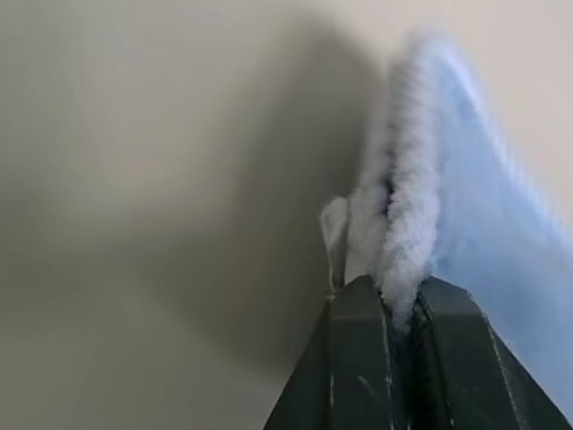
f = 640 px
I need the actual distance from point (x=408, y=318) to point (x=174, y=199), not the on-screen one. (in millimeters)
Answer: 46 mm
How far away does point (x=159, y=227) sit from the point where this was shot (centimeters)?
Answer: 10.4 cm
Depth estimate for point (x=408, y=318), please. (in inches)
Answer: 3.3 in
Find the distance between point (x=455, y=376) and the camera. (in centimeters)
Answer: 6.6 cm
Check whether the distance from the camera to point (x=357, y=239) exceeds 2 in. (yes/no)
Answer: Yes
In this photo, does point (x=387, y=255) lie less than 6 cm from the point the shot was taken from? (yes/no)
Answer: No
